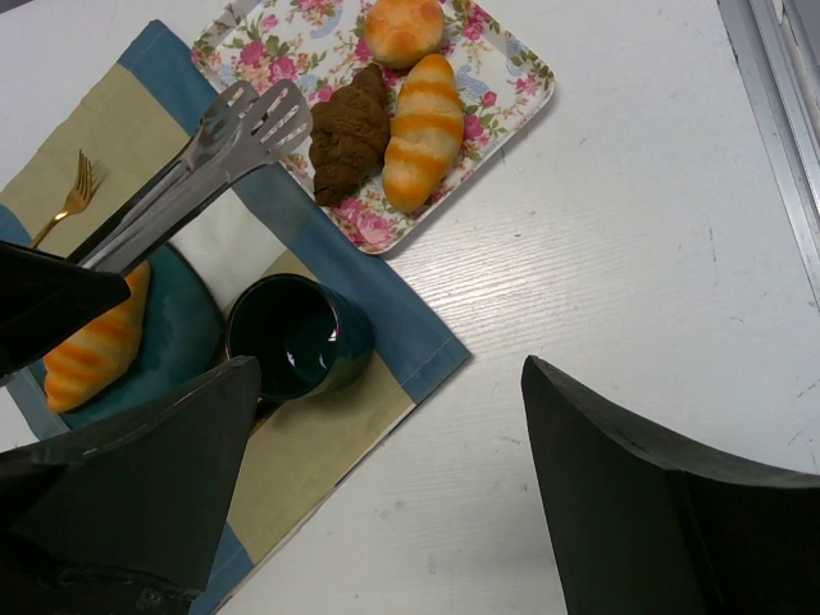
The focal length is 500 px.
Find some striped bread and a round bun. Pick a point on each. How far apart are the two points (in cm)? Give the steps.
Striped bread: pixel (428, 124), depth ≈ 39.2 cm
Round bun: pixel (402, 28), depth ≈ 40.8 cm
Gap in the image plane ≈ 8.8 cm
Depth gap = 40.8 - 39.2 = 1.6 cm
Distance = sqrt(gap in the image plane^2 + depth gap^2) = sqrt(8.8^2 + 1.6^2) = 8.9 cm
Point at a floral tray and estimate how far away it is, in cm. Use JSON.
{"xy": [263, 41], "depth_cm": 48.2}
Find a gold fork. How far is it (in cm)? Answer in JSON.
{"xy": [81, 195], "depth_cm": 50.7}
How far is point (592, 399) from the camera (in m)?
0.112
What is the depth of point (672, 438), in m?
0.089
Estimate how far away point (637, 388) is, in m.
0.373
